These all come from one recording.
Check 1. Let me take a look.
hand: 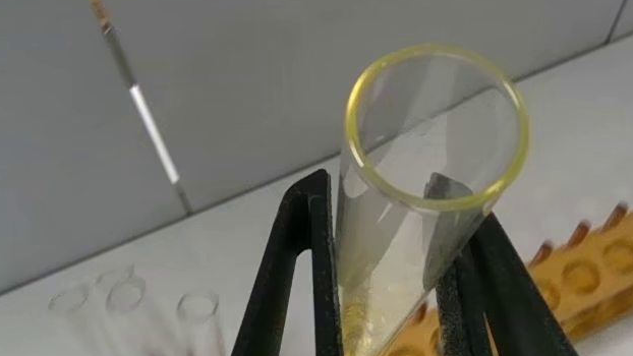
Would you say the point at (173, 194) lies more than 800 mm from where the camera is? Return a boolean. false
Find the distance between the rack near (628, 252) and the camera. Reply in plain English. The camera is 392 mm from the rack near (628, 252).
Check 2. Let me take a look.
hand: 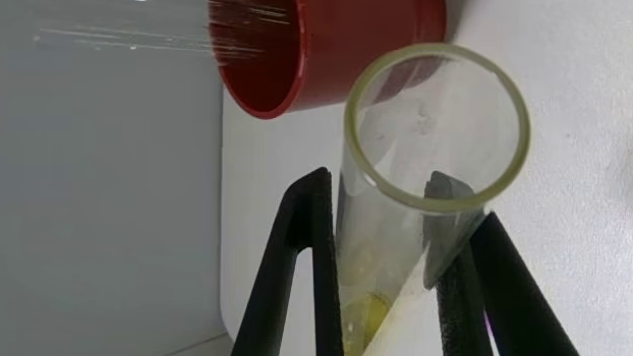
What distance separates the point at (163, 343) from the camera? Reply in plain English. I'd say 601 mm.
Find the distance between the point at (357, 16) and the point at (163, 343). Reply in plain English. approx 418 mm
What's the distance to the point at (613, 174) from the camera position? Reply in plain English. I'd estimate 266 mm.
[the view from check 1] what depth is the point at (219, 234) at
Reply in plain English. That's 510 mm.
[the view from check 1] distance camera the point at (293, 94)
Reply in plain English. 464 mm from the camera.
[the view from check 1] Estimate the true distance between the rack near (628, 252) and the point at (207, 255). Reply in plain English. Approximately 294 mm.
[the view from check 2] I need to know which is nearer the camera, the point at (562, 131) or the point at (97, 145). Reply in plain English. I'd say the point at (562, 131).
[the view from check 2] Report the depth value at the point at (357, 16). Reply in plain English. The camera is 284 mm from the point at (357, 16).
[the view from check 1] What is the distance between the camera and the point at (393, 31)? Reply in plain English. About 458 mm.
